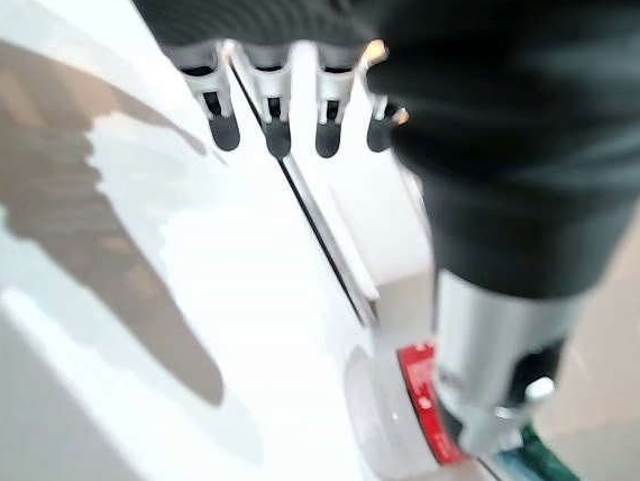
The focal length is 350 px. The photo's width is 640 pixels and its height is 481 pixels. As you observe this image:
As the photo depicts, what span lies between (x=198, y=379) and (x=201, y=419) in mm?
14

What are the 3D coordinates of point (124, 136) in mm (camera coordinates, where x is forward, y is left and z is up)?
(140, 77, 41)

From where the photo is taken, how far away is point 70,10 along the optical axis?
136 millimetres

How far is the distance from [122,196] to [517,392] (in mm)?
134

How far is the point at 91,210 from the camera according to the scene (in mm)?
110

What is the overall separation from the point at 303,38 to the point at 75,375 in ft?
0.306

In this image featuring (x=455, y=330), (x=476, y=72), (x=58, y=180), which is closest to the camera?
(x=476, y=72)

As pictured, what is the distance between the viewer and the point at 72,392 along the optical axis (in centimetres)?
8.3

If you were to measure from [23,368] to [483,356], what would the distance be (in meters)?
0.099

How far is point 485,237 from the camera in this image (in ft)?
0.198

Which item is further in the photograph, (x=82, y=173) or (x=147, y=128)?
(x=147, y=128)

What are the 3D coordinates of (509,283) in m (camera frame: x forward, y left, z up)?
(0.063, -0.034, -0.008)

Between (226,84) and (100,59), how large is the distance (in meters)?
0.058

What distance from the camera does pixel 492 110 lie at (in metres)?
0.050

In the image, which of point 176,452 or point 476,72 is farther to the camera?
point 176,452

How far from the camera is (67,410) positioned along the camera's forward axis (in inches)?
3.15

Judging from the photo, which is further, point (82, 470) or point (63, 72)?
point (63, 72)

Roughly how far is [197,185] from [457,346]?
14.8 centimetres

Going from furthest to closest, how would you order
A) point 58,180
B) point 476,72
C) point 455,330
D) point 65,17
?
point 65,17 → point 58,180 → point 455,330 → point 476,72

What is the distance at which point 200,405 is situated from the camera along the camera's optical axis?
0.398 feet

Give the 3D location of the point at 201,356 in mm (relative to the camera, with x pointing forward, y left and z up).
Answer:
(132, 45, -44)

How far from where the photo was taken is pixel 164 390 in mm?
109

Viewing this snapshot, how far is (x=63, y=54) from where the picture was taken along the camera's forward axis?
0.124 metres
